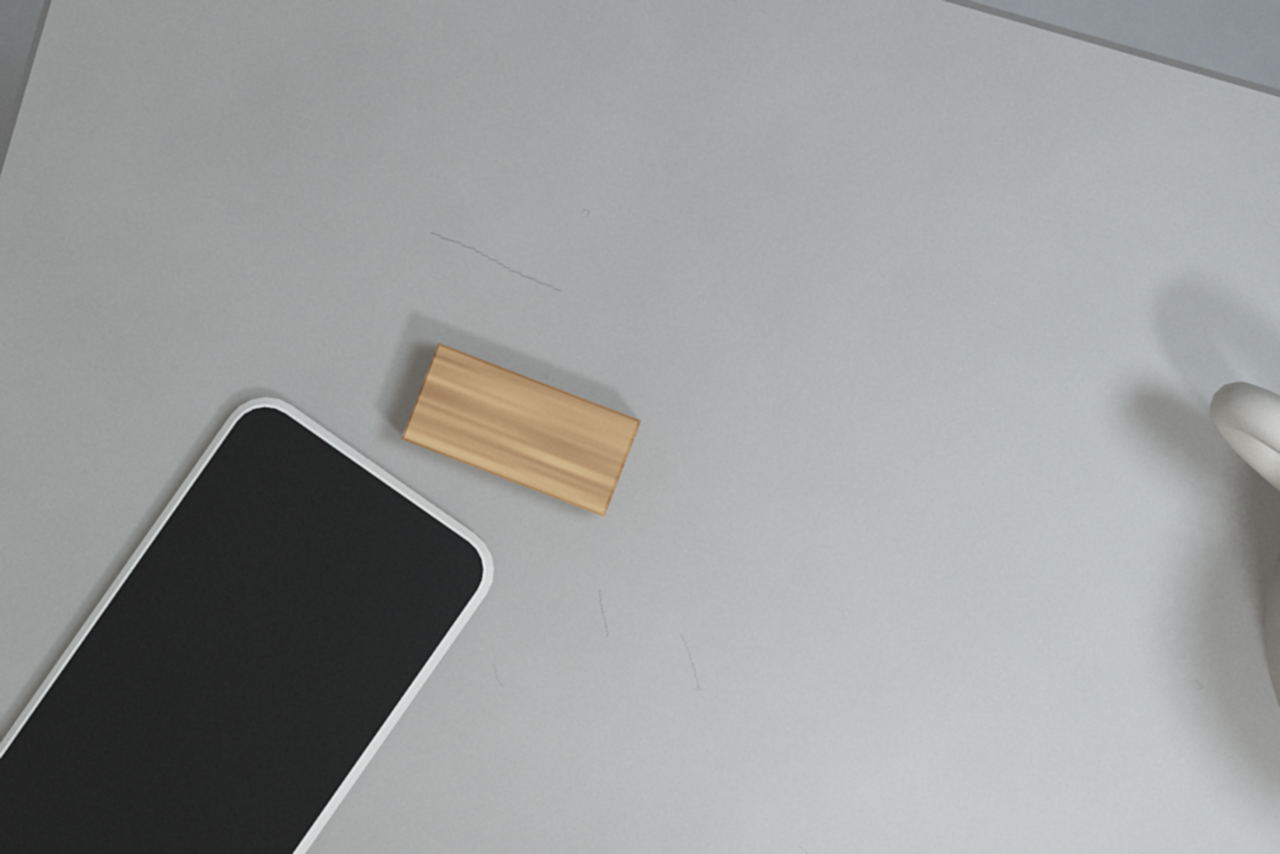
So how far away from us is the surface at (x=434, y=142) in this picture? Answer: around 0.729m
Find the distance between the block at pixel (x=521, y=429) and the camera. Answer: around 0.708m
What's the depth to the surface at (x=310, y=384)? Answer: around 0.728m
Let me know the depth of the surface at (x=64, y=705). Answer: around 0.719m
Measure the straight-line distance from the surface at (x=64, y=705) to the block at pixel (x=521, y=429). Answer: around 0.117m
